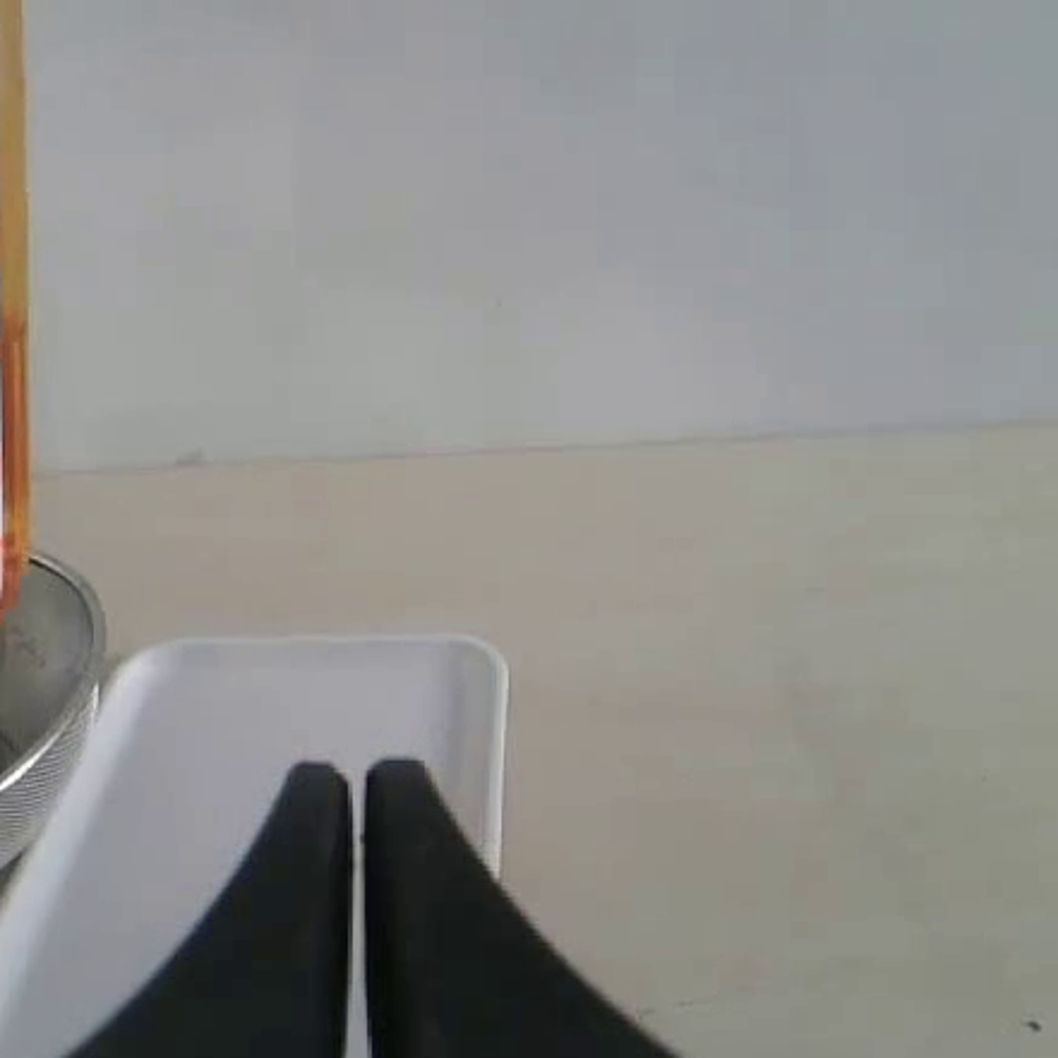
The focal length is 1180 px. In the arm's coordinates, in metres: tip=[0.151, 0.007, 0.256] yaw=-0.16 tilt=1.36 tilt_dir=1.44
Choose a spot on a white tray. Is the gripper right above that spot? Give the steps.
White tray: at (205, 725)
Where the gripper would land: below the image
Offset right in the image ≈ -0.108 m
Offset up in the image ≈ 0.336 m
Image right, in the arm's axes = (cos(yaw), sin(yaw)) = (cos(-0.16), sin(-0.16)) = (0.987, -0.159)
Image up, in the arm's axes = (-sin(yaw), cos(yaw)) = (0.159, 0.987)
Move = offset right × image right + offset up × image up = -0.108 × (0.987, -0.159) + 0.336 × (0.159, 0.987) = (-0.053, 0.349) m
New position = tip + move = (0.151, 0.007) + (-0.053, 0.349) = (0.098, 0.356) m
Length of the move = √((-0.053)² + 0.349²) = 0.353 m
Lined up (within 0.02 m)? 0.353 ≥ 0.02, so no
